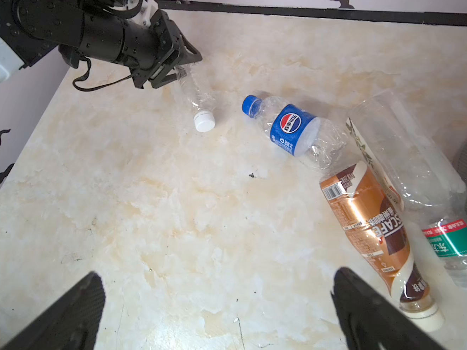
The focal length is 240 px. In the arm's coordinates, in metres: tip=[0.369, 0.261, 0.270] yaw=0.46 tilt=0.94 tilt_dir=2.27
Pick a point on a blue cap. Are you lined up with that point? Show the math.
Blue cap: at (252, 102)
Spot straight below the gripper: (276, 269)
Offset right in the picture ≈ -0.008 m
Offset up in the picture ≈ 0.220 m
Picture right, in the arm's axes = (cos(yaw), sin(yaw)) = (cos(0.46), sin(0.46)) = (0.896, 0.444)
Picture up, in the arm's axes = (-sin(yaw), cos(yaw)) = (-0.444, 0.896)
Move = offset right · picture right + offset up · picture up = -0.008 · (0.896, 0.444) + 0.220 · (-0.444, 0.896) = (-0.105, 0.194) m
Goal = tip + move = (0.369, 0.261) + (-0.105, 0.194) = (0.264, 0.455) m
Length of the move = √((-0.105)² + 0.194²) = 0.221 m
Lined up (within 0.02 m)? 0.221 ≥ 0.02, so no
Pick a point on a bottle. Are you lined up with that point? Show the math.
Bottle: at (419, 177)
Spot straight below the gripper: (276, 269)
Offset right in the picture ≈ 0.163 m
Offset up in the picture ≈ 0.081 m
Picture right, in the arm's axes = (cos(yaw), sin(yaw)) = (cos(0.46), sin(0.46)) = (0.896, 0.444)
Picture up, in the arm's axes = (-sin(yaw), cos(yaw)) = (-0.444, 0.896)
Move = offset right · picture right + offset up · picture up = 0.163 · (0.896, 0.444) + 0.081 · (-0.444, 0.896) = (0.110, 0.145) m
Goal = tip + move = (0.369, 0.261) + (0.110, 0.145) = (0.479, 0.406) m
Length of the move = √(0.110² + 0.145²) = 0.182 m
Lined up (within 0.02 m)? 0.182 ≥ 0.02, so no
